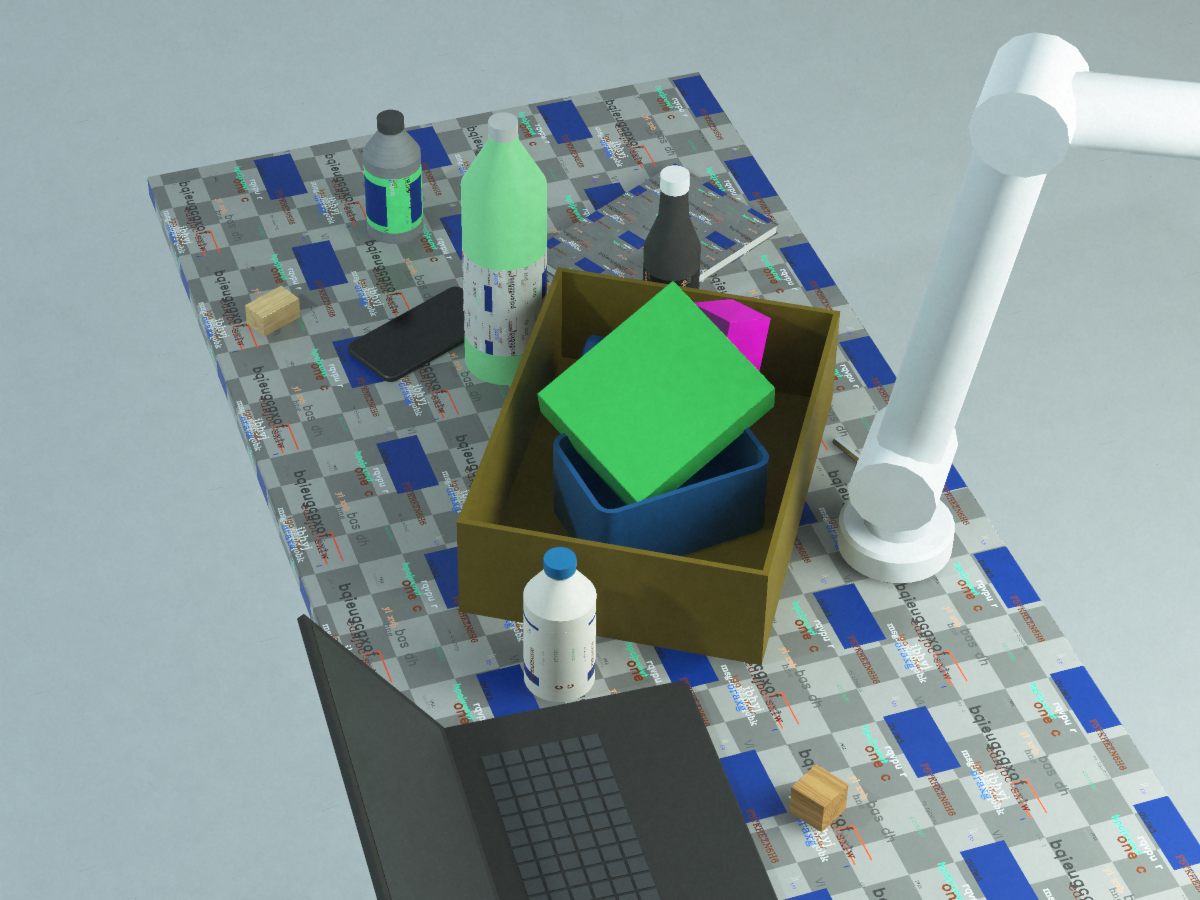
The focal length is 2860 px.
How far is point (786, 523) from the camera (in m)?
2.747
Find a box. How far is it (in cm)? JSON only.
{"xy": [657, 398], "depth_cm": 281.0}
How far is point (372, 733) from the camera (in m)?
2.476
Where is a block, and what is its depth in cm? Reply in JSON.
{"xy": [272, 311], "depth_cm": 308.0}
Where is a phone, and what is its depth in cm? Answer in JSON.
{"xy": [413, 337], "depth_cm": 307.9}
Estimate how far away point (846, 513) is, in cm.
284.4
